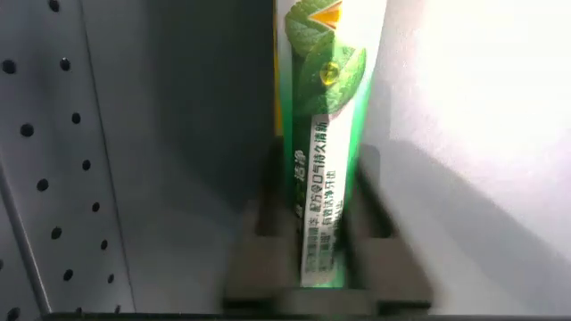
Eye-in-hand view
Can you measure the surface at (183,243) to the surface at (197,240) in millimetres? 9
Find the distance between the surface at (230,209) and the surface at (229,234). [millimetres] 17
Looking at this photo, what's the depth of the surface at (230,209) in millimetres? 167
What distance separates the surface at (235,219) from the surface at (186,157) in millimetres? 44
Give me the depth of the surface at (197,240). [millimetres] 171
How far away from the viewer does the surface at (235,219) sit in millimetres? 168
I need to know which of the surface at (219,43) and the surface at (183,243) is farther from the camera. surface at (183,243)
